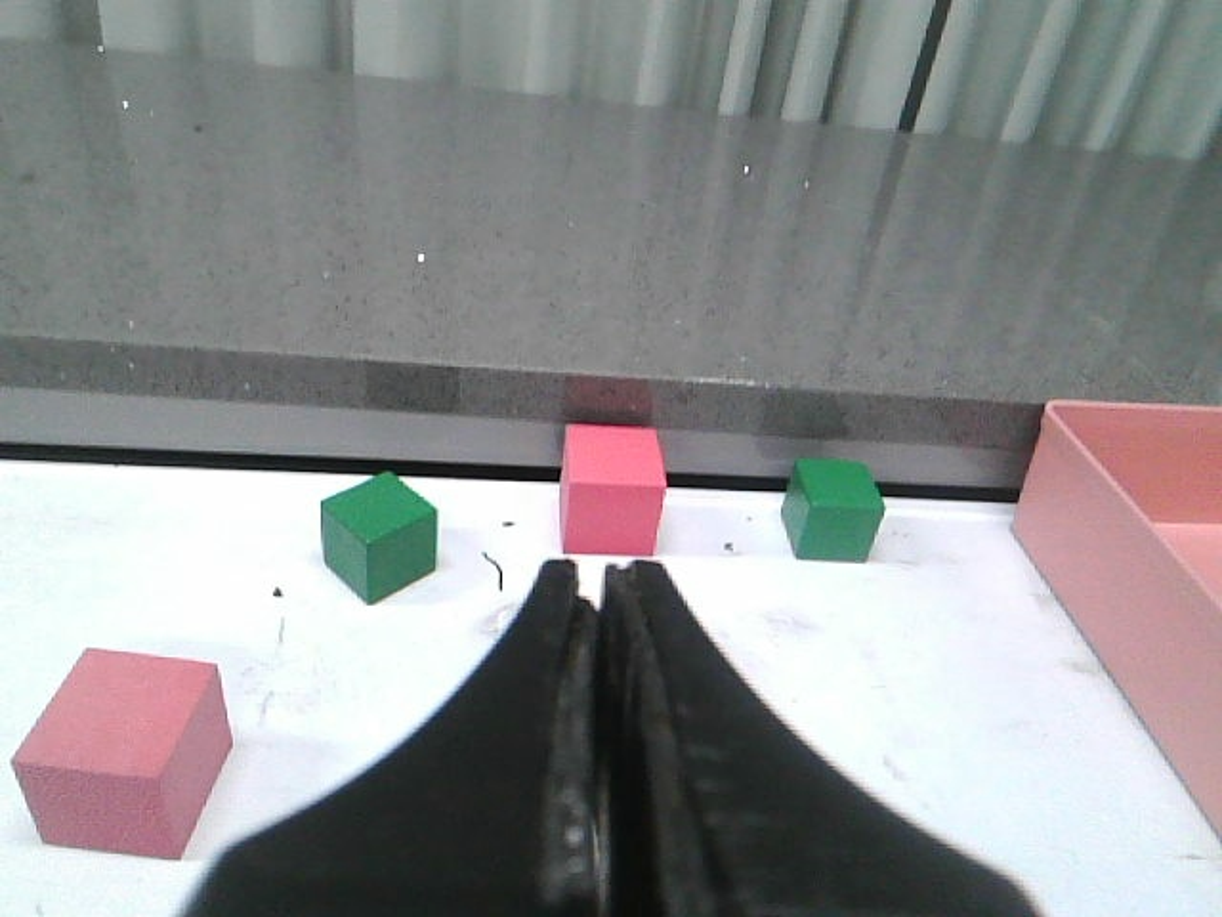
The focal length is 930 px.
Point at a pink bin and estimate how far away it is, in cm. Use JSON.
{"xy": [1117, 520], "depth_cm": 54.6}
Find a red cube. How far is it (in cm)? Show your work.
Pixel: (117, 765)
Edge pixels: (26, 740), (219, 764)
Size in the image = √((219 - 26)² + (764 - 740)²) = 194 px
Actual size ≈ 8.1 cm
Depth = focal length · actual size / size in the image = 930 · 8.1 / 194 = 38.8 cm
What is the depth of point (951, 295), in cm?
76.1
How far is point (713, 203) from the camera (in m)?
0.868
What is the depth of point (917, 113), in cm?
118.9
